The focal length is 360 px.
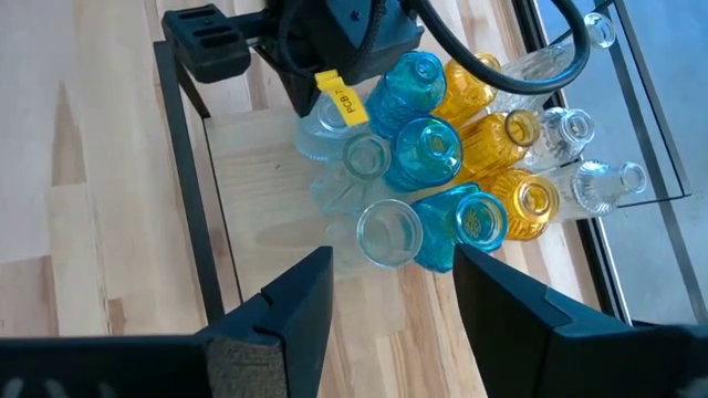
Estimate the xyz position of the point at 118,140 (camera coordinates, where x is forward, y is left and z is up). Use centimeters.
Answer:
(39.0, 26.5, 6.4)

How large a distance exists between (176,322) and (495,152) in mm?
365

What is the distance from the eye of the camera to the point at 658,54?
70.00 inches

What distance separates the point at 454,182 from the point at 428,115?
0.092 m

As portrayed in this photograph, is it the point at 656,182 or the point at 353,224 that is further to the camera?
the point at 656,182

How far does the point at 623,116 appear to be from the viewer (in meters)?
1.665

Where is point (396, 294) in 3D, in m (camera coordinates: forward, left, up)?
(0.432, -0.043, -0.115)

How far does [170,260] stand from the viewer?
382 mm

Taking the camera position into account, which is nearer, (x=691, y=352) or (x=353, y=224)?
(x=691, y=352)

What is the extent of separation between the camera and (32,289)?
1.148 ft

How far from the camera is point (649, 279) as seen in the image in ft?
5.065

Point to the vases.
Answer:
[444, 166]

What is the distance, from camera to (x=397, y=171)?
0.344 m

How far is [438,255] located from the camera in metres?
0.300

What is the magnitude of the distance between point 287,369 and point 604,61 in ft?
7.087

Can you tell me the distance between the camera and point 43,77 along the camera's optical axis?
1.259ft

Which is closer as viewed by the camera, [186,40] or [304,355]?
[304,355]

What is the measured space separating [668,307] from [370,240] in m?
1.909
